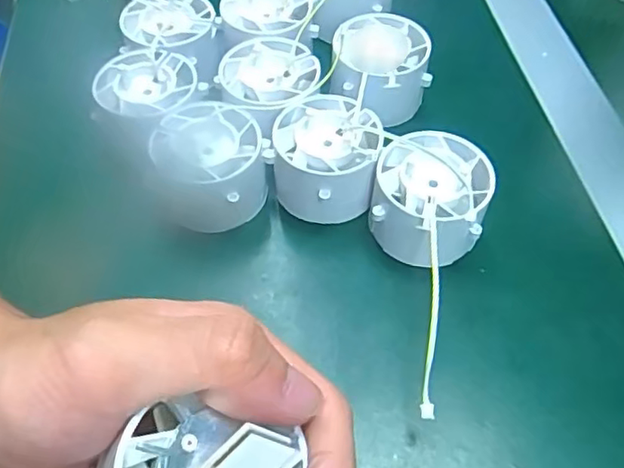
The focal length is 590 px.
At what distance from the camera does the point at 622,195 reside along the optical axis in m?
0.283

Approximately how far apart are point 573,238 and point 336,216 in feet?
0.360

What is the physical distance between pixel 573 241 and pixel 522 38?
0.153 meters

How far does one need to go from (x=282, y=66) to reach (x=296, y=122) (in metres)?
0.043

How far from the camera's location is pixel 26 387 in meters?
0.140

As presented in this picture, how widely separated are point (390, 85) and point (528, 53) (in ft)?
0.373

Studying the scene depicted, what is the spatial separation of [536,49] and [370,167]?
0.170 metres

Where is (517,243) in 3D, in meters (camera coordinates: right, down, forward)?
(0.096, 0.004, 0.276)

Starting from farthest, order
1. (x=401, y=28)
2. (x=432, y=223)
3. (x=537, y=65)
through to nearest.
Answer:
1. (x=537, y=65)
2. (x=401, y=28)
3. (x=432, y=223)

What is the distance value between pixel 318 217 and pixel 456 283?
0.069 metres

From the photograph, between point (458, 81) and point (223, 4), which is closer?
point (223, 4)

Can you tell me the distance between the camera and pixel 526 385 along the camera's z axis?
0.253 m

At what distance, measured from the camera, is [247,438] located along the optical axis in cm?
13.0

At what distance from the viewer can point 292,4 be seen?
1.049 feet

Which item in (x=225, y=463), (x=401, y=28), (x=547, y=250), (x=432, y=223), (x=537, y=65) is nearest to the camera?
(x=225, y=463)

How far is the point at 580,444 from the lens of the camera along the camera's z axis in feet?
0.793

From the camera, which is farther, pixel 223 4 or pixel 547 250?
pixel 223 4

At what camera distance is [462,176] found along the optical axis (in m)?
0.248

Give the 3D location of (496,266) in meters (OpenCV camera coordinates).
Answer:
(0.084, 0.015, 0.267)

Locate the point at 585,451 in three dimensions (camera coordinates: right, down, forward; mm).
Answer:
(112, 89, 240)

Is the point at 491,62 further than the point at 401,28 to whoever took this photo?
Yes

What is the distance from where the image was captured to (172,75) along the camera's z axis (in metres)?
0.289

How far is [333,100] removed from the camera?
0.902 ft
